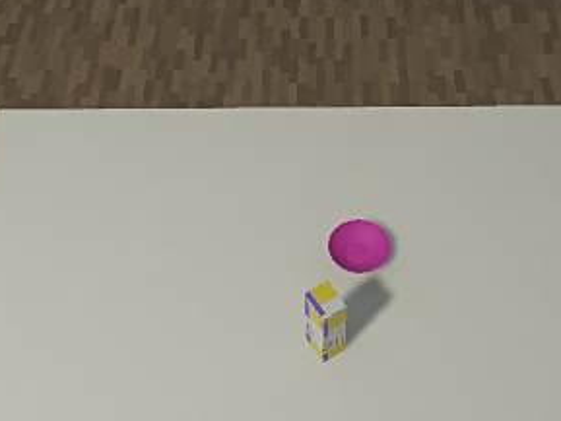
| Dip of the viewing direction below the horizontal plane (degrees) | 57 |
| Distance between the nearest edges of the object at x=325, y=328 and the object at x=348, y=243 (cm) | 7 |
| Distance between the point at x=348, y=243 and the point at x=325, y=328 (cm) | 20 |
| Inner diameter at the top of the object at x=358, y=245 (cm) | 8 |
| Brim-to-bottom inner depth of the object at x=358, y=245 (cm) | 2 |
